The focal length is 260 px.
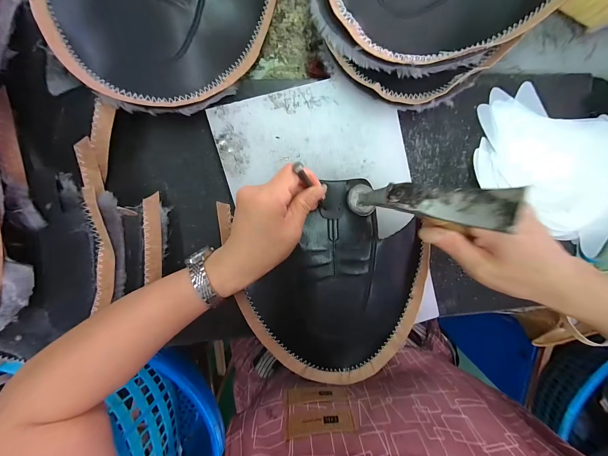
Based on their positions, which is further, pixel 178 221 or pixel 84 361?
pixel 178 221

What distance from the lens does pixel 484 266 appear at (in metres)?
0.201

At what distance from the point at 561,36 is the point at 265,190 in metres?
0.405

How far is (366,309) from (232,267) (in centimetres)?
16.3

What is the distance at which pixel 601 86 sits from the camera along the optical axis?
33.0cm

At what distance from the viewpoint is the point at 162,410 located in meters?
0.493

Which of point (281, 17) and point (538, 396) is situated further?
point (538, 396)

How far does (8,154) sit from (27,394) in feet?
0.717

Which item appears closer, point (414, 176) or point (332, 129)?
point (332, 129)

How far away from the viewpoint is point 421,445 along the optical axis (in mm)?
192

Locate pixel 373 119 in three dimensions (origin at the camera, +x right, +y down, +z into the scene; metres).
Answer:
(0.075, -0.118, 0.277)

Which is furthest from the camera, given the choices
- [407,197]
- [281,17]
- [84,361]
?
[281,17]

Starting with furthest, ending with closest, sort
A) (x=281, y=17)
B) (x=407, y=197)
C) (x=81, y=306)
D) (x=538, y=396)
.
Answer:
(x=538, y=396)
(x=281, y=17)
(x=81, y=306)
(x=407, y=197)

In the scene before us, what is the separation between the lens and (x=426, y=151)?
0.314m

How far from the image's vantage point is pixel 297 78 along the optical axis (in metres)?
0.318

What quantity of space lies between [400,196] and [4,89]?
380 mm

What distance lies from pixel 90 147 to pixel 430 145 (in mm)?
376

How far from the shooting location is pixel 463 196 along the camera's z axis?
164mm

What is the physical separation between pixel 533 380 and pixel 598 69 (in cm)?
74.4

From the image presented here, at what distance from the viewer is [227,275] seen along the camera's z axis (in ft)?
0.736

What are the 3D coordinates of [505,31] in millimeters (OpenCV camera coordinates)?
(204, -198, 258)

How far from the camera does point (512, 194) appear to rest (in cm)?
14.5

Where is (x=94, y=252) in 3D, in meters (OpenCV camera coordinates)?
(-0.212, 0.025, 0.258)
